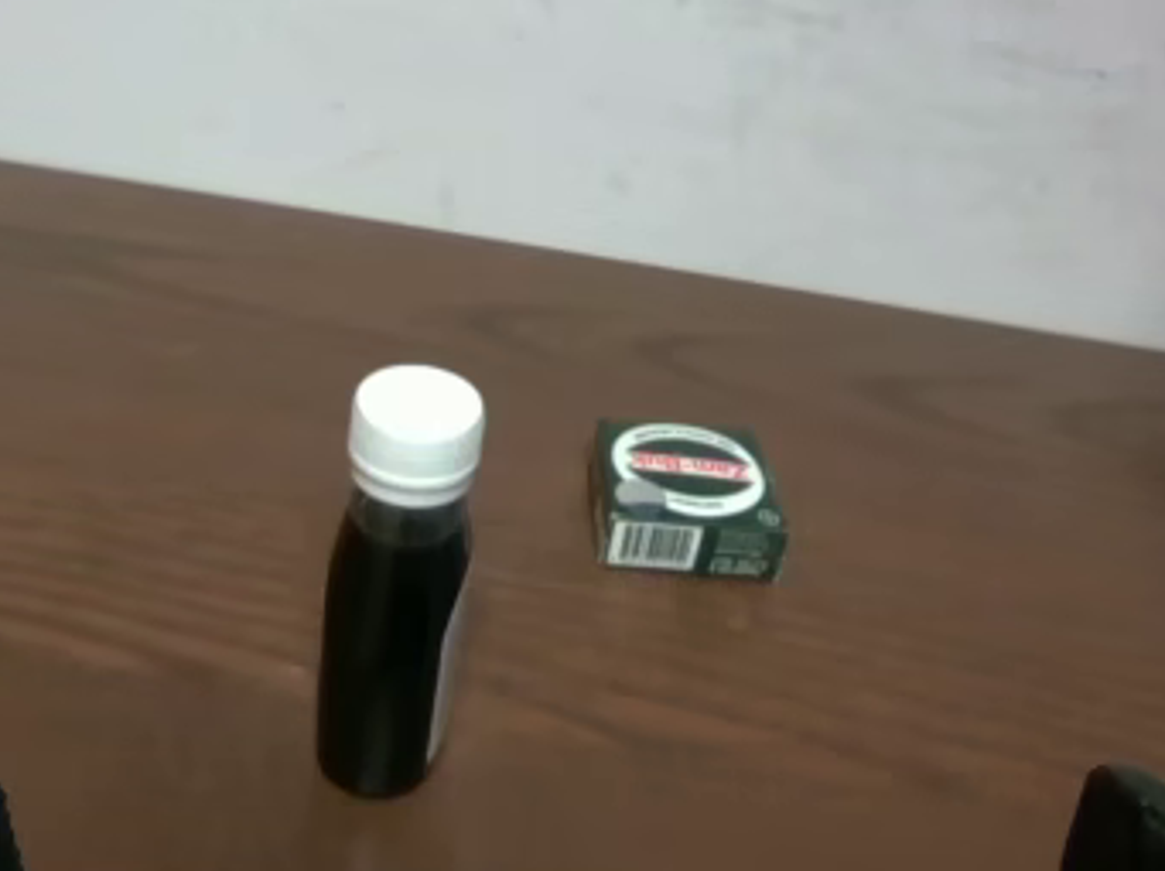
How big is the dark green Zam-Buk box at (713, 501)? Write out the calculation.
True span ≈ 6.6 cm
Edges: (593, 492), (780, 506)
Span in pixels = sqrt((780 - 593)^2 + (506 - 492)^2) = 188 px
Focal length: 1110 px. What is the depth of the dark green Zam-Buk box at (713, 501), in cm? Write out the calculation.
Depth = focal length * true span / span in pixels = 1110 * 6.6 / 188 = 39.0 cm
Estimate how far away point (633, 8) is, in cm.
55.0
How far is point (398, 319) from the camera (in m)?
0.524
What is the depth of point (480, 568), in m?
0.380
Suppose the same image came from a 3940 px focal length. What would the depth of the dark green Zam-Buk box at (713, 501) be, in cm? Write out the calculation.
Depth = focal length * true span / span in pixels = 3940 * 6.6 / 188 = 138.3 cm
